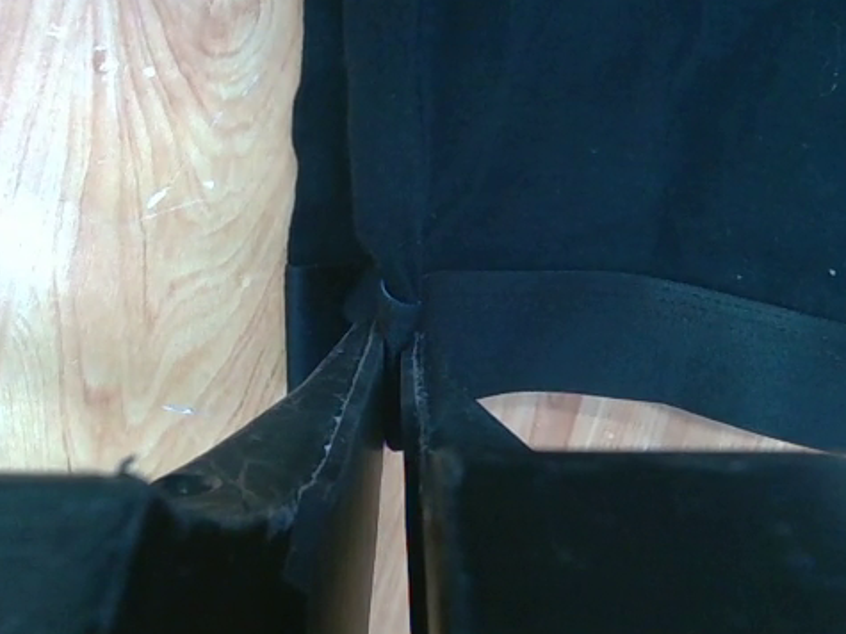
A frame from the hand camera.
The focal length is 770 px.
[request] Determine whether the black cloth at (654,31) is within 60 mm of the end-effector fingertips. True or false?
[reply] false
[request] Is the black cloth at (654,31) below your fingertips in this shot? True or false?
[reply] false
